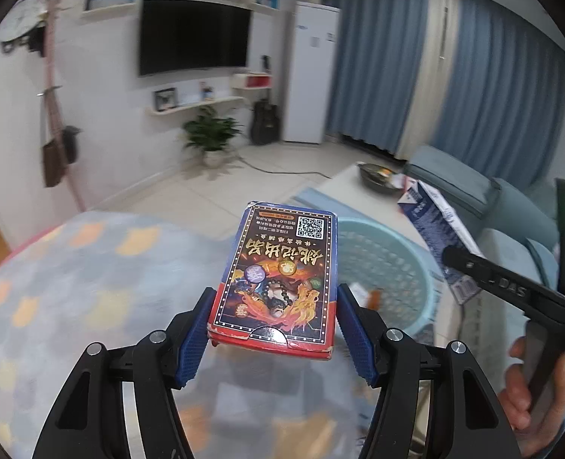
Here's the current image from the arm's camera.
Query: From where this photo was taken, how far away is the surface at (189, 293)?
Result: Approximately 200 mm.
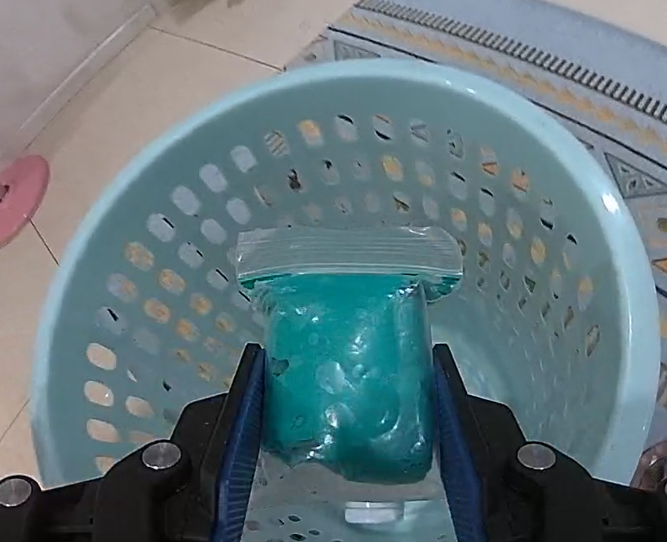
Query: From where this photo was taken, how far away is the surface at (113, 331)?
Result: Approximately 249 mm.
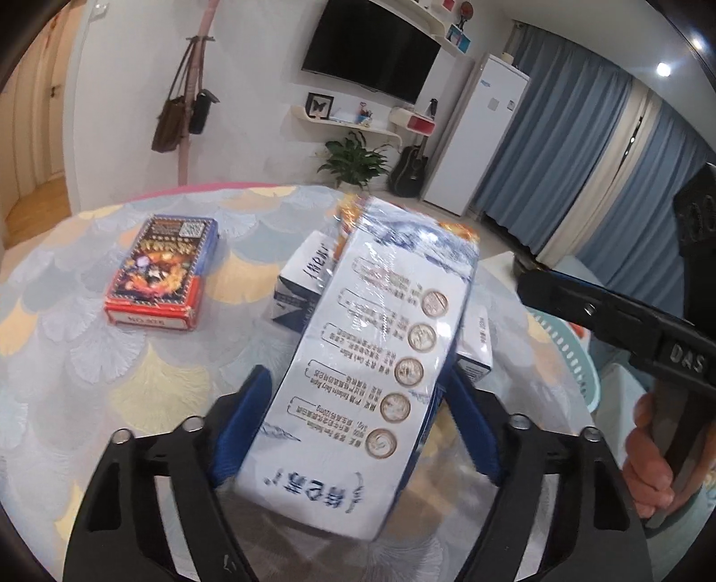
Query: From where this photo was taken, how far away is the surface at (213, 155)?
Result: Approximately 1274 mm.
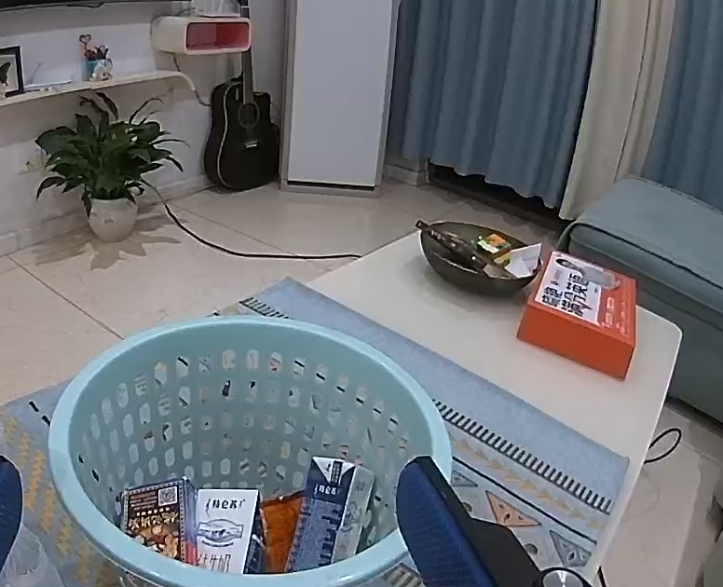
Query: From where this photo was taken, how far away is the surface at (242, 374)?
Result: Approximately 481 mm.
